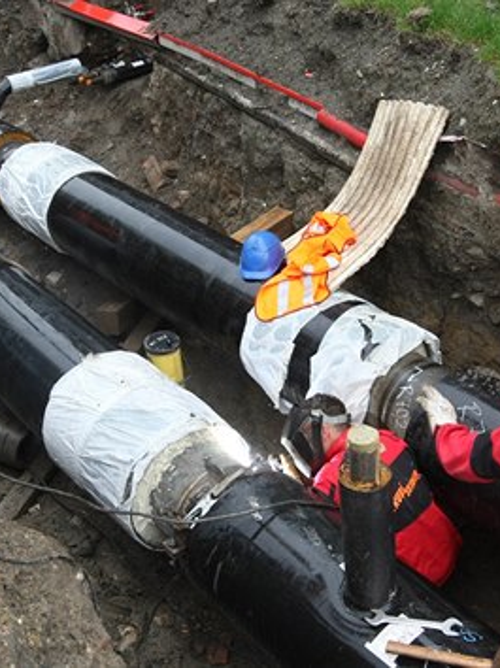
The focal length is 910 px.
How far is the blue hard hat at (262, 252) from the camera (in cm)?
512.9
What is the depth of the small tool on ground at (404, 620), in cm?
335.9
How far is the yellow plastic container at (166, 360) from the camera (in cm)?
536.7
